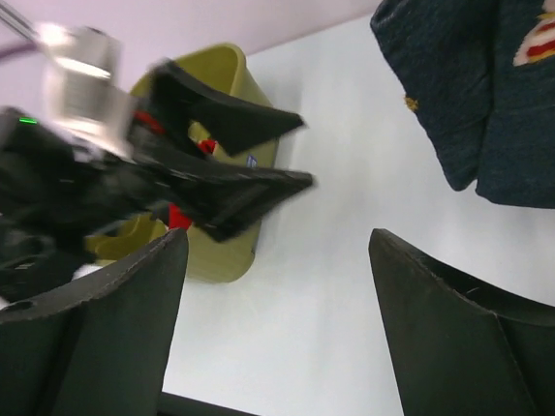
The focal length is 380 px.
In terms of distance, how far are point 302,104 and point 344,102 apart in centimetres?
8.4

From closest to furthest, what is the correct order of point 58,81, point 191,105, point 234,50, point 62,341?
point 62,341
point 58,81
point 191,105
point 234,50

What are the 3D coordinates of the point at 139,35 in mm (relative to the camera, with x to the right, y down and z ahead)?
(-315, -397, 791)

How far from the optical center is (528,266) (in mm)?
407

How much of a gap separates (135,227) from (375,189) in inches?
17.08

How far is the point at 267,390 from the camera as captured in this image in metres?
0.509

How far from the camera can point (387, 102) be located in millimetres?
591

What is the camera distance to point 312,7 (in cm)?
68.0

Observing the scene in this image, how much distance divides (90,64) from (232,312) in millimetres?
458

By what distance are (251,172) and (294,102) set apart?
48.0 cm

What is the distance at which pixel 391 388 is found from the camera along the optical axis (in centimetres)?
43.7

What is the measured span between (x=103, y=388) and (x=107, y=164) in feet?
0.737

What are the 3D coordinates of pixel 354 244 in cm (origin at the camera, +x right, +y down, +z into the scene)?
(11.3, 5.0, 53.1)

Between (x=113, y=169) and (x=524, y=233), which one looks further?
(x=524, y=233)

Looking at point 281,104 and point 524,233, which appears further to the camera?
point 281,104

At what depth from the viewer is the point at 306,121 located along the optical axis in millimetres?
653

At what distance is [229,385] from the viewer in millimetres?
539

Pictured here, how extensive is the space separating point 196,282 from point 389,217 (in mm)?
356

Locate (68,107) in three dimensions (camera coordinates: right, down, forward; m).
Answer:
(-0.130, -0.063, 0.216)

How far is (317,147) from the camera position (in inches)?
24.43

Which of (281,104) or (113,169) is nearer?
(113,169)

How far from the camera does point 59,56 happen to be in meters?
0.201

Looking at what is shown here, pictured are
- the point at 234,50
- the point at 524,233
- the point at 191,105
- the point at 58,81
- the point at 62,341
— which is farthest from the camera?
the point at 234,50
